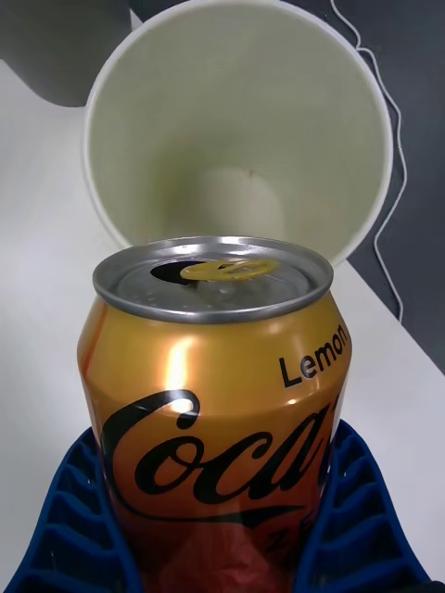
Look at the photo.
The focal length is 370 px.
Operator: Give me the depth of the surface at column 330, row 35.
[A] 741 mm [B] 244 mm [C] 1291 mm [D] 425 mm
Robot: [B]
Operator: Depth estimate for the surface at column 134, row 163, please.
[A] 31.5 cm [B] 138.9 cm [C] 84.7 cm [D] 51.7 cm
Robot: [A]
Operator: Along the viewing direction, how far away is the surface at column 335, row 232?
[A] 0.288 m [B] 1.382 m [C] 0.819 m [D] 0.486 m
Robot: [A]
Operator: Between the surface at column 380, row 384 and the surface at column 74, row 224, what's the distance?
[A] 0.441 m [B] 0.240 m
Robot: [A]
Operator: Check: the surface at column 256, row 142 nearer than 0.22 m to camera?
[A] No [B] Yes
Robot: [A]
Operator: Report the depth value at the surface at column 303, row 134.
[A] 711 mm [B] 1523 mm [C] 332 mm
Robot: [C]
